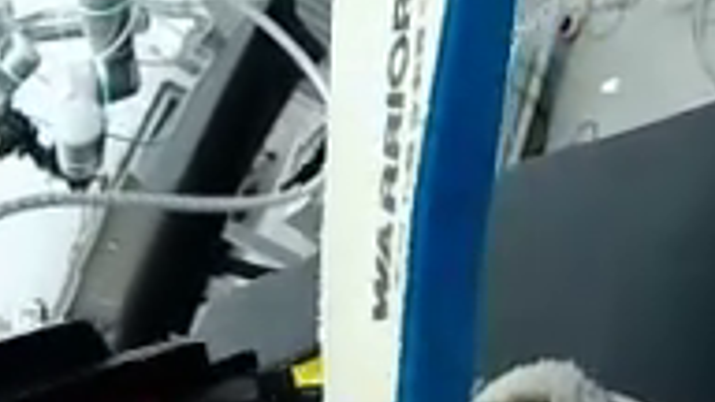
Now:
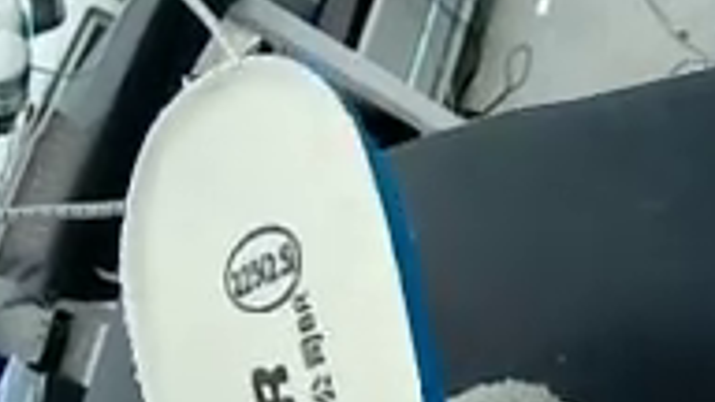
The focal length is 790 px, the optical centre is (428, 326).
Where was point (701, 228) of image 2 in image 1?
out of view
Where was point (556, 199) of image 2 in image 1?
[594, 221]
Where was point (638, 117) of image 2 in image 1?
[667, 142]
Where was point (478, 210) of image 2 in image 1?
[525, 237]
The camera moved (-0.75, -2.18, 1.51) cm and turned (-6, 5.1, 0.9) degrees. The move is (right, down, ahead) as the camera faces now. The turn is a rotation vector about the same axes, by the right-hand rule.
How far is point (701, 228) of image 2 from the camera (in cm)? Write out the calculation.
Match in image 1: out of view, so can't triangulate
Depth: about 17.8 cm
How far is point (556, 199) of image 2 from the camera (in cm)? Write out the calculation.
Match in image 1: (594, 221)
Lens distortion: small
With the camera's turn undone = (594, 221) rotated by (6, -5.1, -0.9) degrees = (522, 135)
Parallax in y = 135 - 199 = -64 px
Pixels from centre = 135 - 326 = -191 px
Depth = (focal length * move down - pixels from centre * move ahead) / parallax = (790 * (-2.18) - (-191) * 1.51) / (-64) = (-1722.2 - (-288.41)) / (-64) = -1433.79 / (-64) = 22.4 cm
